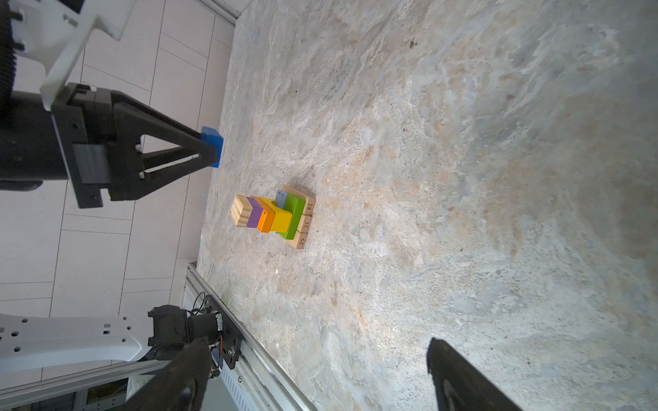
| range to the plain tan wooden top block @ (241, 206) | 12 in. |
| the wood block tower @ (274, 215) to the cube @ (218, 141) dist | 5 in. |
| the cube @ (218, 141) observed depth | 9 in. |
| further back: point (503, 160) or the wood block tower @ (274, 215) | The wood block tower @ (274, 215). |
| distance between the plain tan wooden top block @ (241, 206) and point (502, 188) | 11 in. |
